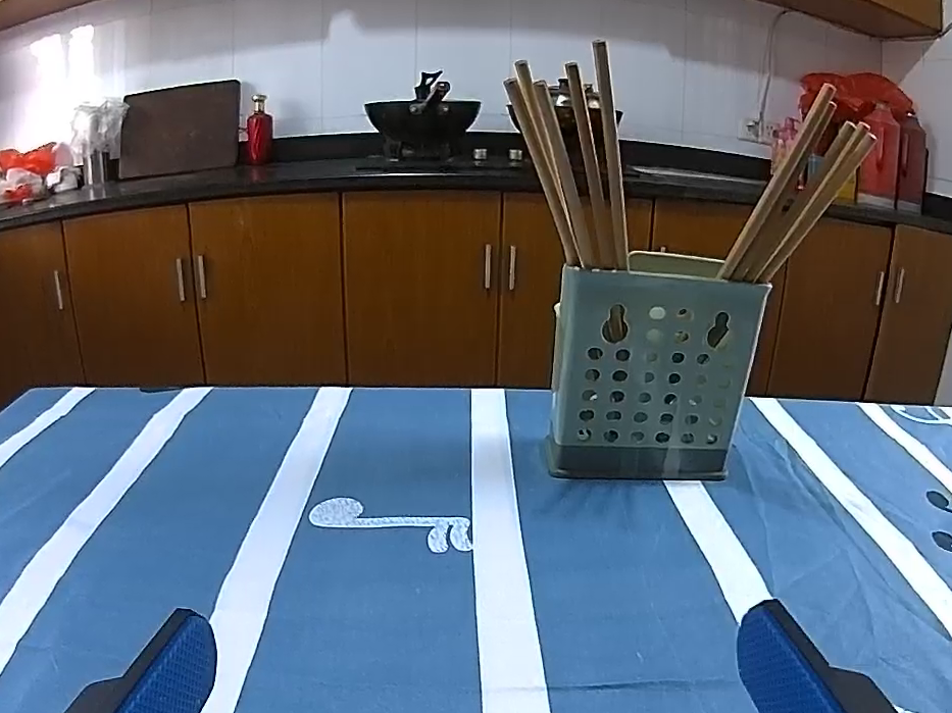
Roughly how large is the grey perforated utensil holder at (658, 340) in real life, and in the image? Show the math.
Actual span ≈ 15.6 cm
Edges: (650, 478), (667, 253)
Span in pixels = √((667 - 650)² + (478 - 253)²) = 226 px
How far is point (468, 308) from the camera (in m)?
1.532
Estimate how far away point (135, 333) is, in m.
1.458
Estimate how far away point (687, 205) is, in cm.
145.9
